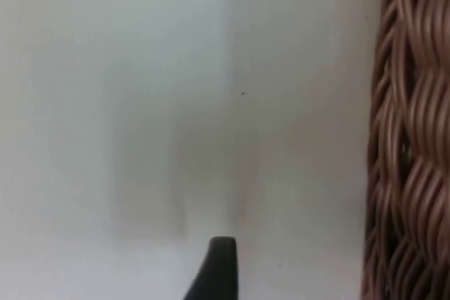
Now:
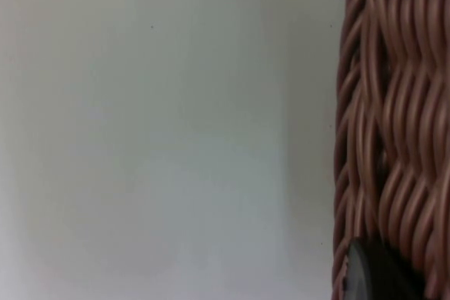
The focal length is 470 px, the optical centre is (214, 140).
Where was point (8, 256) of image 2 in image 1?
out of view
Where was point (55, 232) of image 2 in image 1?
out of view
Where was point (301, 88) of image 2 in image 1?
out of view
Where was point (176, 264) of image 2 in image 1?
out of view
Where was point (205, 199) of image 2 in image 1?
out of view
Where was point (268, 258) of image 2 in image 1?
out of view
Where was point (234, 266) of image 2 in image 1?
out of view
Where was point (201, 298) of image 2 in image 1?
out of view
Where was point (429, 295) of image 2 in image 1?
on the gripper
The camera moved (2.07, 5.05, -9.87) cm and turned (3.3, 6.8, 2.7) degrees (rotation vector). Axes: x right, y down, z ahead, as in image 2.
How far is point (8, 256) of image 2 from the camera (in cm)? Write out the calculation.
Match in image 1: out of view, so can't triangulate
Depth by eye ≈ 22.4 cm
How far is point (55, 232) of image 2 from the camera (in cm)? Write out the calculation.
Match in image 1: out of view, so can't triangulate
Depth by eye ≈ 23.1 cm
